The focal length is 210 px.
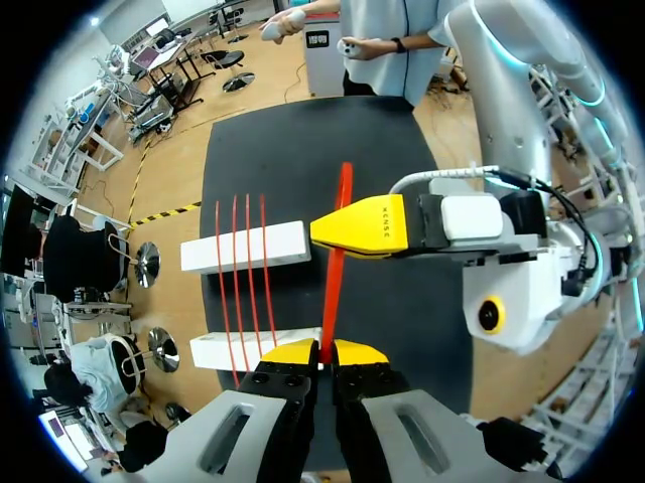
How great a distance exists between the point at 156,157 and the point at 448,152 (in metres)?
2.760

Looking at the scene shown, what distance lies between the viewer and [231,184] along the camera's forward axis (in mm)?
538

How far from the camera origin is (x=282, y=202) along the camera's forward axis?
1.719ft

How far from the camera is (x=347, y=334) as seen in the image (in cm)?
46.3

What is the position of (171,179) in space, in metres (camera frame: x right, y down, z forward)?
(-1.357, -0.606, 1.433)

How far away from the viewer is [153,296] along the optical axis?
1259 millimetres

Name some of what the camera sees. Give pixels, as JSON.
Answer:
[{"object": "tape", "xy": [332, 292]}]

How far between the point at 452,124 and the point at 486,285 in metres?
2.133

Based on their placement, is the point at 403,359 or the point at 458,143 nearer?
the point at 403,359

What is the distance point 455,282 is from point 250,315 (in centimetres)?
51.9

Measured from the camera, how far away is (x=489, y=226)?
79mm

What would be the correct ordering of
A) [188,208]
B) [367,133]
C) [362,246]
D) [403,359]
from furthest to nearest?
[188,208] → [367,133] → [403,359] → [362,246]

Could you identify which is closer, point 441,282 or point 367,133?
point 441,282

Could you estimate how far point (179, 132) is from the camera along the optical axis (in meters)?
1.545

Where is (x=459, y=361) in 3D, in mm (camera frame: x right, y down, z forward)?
(355, 305, 436)

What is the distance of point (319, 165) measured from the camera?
542 mm

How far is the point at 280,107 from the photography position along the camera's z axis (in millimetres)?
591

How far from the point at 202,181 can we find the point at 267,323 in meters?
1.438
